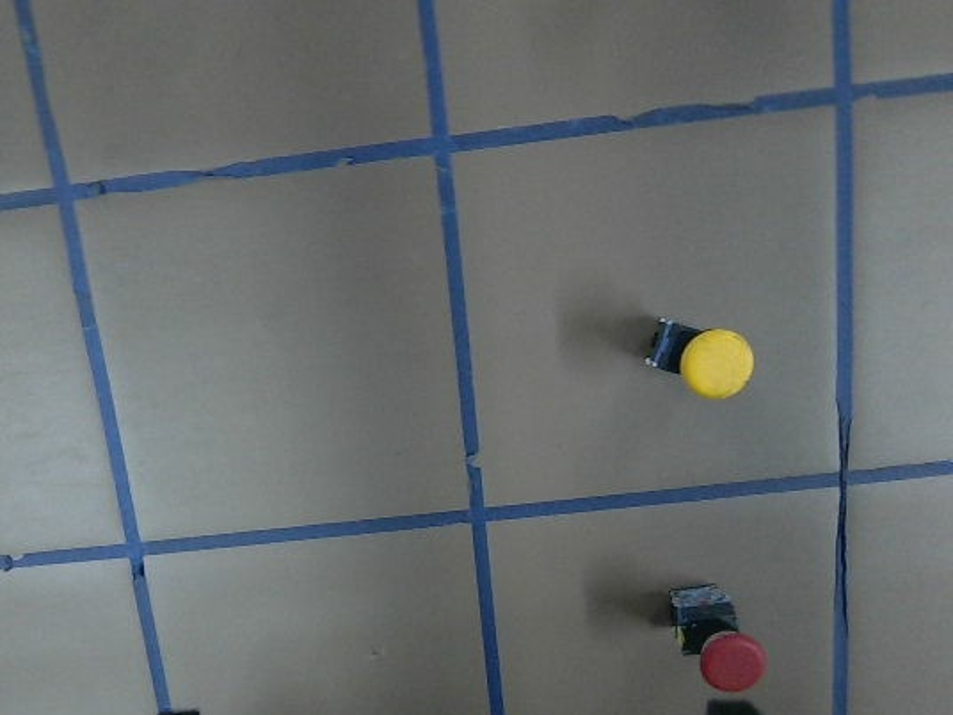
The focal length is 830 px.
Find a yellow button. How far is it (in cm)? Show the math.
Pixel: (717, 363)
Edge pixels: (681, 363), (752, 363)
Size in the image = 752 - 681 = 71 px
True size ≈ 3.8 cm
Distance = focal length × true size / size in the image = 830 × 3.8 / 71 = 44.4 cm
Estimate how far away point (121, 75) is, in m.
0.501
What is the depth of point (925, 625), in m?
0.568
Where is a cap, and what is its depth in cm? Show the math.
Pixel: (733, 658)
Edge pixels: (701, 661), (765, 661)
Size in the image = 765 - 701 = 64 px
True size ≈ 3.7 cm
Distance = focal length × true size / size in the image = 830 × 3.7 / 64 = 48.0 cm
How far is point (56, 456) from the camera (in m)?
0.562
